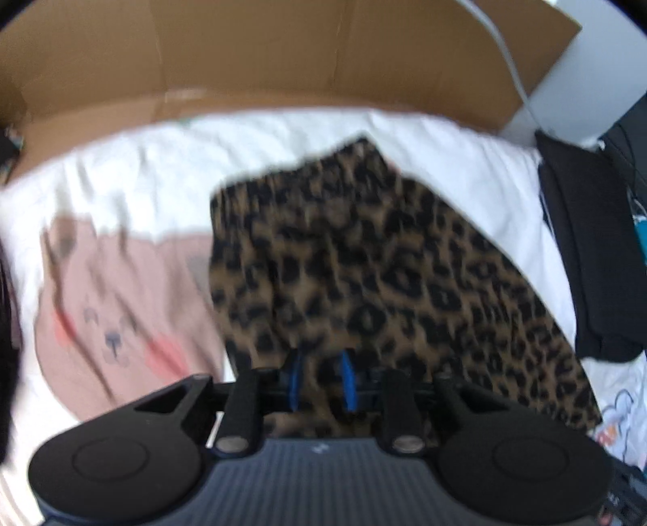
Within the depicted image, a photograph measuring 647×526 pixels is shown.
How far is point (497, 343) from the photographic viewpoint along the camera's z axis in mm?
211

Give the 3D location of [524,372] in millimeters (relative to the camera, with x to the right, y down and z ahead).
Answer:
(180, 77, 213)

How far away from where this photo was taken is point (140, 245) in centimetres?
22.0

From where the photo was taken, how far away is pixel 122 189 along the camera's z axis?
23.1 cm

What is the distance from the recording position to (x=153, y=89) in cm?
26.6

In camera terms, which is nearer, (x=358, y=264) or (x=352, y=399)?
(x=352, y=399)

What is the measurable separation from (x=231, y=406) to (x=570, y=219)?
0.39 metres

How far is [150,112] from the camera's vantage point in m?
0.27

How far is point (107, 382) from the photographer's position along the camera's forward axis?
18.9 cm

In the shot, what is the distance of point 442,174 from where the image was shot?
0.850ft

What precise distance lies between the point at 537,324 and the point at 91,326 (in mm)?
391

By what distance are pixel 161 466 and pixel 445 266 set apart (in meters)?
0.22

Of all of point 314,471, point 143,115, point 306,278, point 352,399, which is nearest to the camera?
point 314,471

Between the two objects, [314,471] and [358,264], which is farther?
[358,264]

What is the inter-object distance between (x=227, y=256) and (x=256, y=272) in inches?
1.02

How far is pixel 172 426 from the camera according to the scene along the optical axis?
6.2cm

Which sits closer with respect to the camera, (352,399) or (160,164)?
(352,399)

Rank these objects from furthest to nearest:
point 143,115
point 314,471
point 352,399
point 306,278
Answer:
point 143,115 > point 306,278 > point 352,399 > point 314,471

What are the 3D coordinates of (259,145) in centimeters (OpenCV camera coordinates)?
(-5.6, -12.6, 24.5)

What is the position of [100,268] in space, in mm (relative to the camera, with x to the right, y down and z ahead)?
(-194, -15, 211)

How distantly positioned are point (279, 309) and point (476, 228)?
17.6 cm

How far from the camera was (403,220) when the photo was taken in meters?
0.21

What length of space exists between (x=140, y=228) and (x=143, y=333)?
3.56 inches
